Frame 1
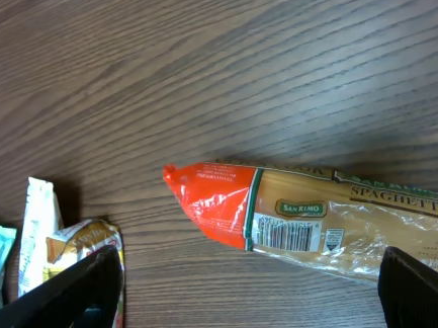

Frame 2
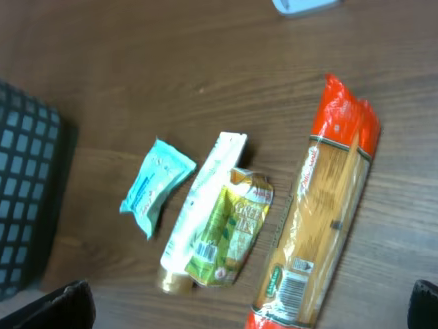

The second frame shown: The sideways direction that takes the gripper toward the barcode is right.
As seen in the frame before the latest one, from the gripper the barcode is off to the right.
